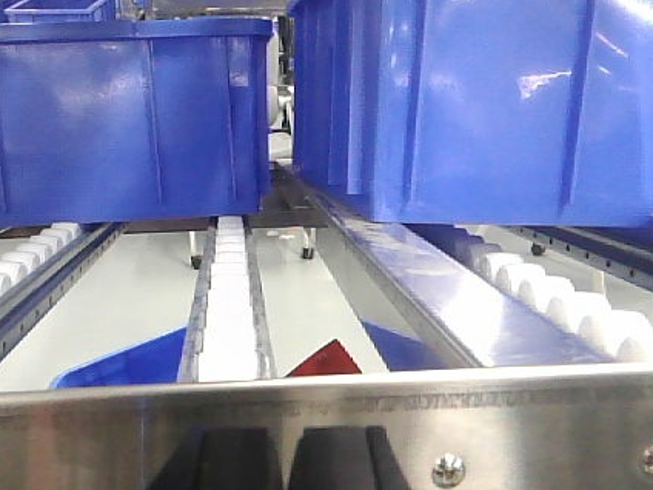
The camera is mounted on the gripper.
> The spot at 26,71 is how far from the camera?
0.624 m
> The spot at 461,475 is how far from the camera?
0.198 m
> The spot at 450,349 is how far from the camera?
0.262 m
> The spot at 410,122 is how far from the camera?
0.464 m
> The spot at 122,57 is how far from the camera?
0.628 m
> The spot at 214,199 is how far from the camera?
0.686 m
